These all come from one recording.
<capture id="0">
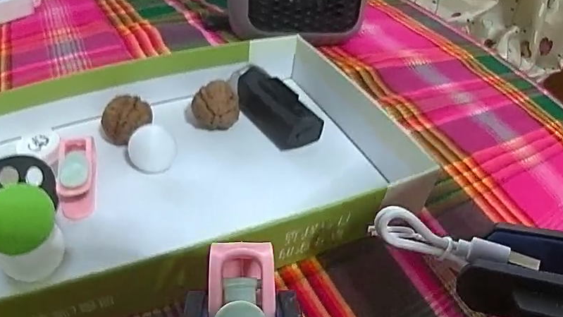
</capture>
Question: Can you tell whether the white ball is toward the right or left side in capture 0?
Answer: Left

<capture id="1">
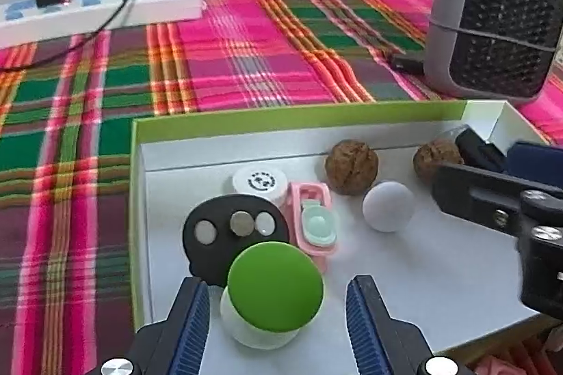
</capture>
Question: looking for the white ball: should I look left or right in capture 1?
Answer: Right

